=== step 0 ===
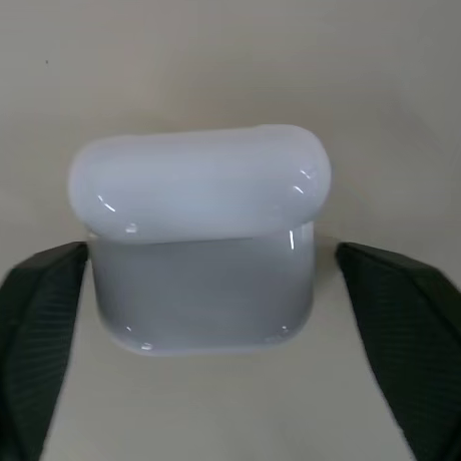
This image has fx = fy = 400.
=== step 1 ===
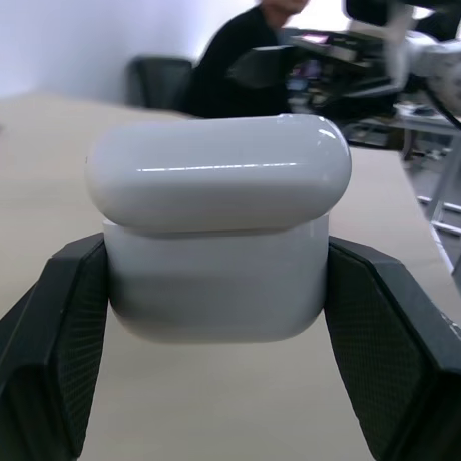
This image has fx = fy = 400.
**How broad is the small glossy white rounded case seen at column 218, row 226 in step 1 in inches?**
approximately 1.9 inches

